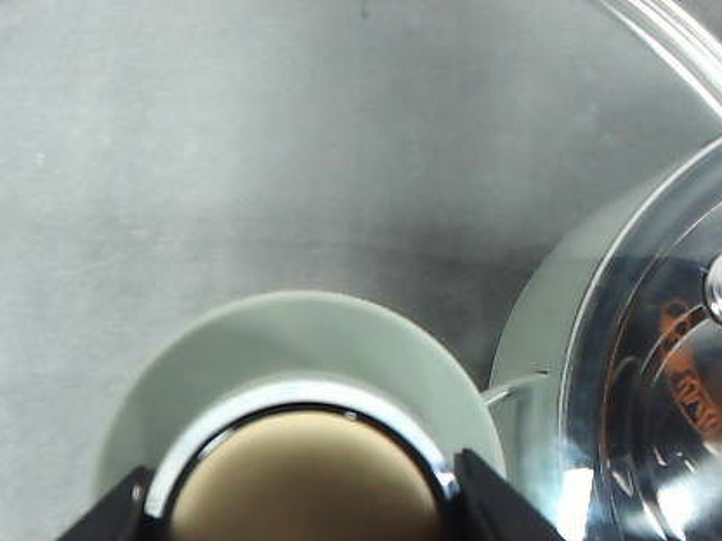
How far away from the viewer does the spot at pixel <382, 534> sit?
0.088 metres
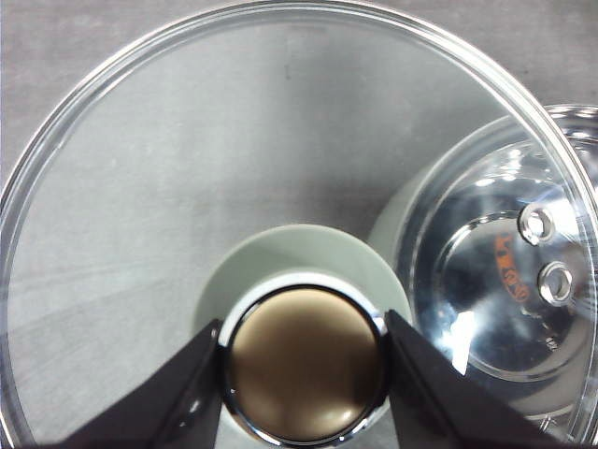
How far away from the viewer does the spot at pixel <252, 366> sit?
0.088 metres
